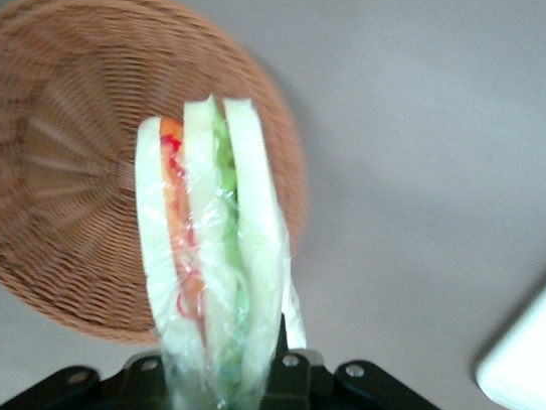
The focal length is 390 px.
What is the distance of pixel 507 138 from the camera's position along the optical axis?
0.318 m

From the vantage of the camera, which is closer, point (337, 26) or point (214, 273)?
point (214, 273)

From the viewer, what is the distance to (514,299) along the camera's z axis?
365 mm

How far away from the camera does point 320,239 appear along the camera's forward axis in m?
0.358

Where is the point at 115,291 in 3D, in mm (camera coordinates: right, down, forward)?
(-142, 78, 356)

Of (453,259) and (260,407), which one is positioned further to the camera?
(453,259)

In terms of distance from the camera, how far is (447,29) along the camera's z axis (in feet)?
0.967

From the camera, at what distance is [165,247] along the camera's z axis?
0.428 feet

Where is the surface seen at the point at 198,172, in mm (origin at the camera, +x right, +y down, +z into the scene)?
(-26, -11, 135)

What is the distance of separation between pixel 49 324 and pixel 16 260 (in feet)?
0.378

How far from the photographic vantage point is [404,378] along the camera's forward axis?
402mm

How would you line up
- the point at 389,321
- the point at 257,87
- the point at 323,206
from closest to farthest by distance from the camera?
the point at 257,87, the point at 323,206, the point at 389,321

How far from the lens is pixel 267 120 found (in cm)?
29.4

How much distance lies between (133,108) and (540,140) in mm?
338

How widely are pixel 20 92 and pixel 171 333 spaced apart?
0.280m

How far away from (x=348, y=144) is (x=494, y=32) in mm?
139

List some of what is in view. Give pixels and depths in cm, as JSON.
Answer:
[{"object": "basket", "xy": [50, 154], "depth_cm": 33.2}, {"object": "sandwich", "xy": [212, 245], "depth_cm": 12.9}]

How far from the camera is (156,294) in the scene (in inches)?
5.00
